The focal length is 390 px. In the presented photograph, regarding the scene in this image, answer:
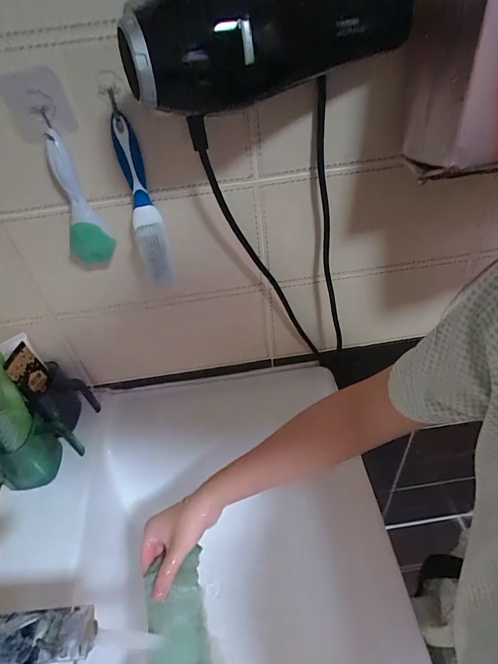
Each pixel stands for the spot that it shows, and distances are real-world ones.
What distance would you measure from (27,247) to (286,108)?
0.339 meters

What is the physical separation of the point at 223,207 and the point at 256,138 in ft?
0.258

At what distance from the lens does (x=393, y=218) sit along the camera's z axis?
20.17 inches

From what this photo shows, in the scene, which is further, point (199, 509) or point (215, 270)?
point (215, 270)

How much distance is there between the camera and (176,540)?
0.452 m

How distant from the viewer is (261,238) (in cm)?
51.1

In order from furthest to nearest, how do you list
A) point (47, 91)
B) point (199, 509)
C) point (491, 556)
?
1. point (199, 509)
2. point (47, 91)
3. point (491, 556)

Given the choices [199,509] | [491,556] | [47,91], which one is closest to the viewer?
[491,556]

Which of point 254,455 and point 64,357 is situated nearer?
point 254,455

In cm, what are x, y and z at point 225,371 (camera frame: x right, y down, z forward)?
(-4.0, 6.7, 67.3)

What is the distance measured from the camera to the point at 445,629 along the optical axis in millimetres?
389

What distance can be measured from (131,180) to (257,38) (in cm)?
22.3

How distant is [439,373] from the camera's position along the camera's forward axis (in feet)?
1.000

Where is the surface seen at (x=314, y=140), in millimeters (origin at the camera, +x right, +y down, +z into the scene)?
(69, -204, 419)

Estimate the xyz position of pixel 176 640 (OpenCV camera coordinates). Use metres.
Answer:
(-0.075, 0.318, 0.407)

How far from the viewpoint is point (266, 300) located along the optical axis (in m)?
0.575

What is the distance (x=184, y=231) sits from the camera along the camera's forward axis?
0.491m

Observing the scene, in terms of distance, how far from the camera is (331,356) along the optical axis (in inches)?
26.32

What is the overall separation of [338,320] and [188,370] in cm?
25.9

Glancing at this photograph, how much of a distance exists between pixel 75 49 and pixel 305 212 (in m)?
0.285

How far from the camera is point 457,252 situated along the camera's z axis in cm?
55.7

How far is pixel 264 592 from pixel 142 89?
58.9 cm
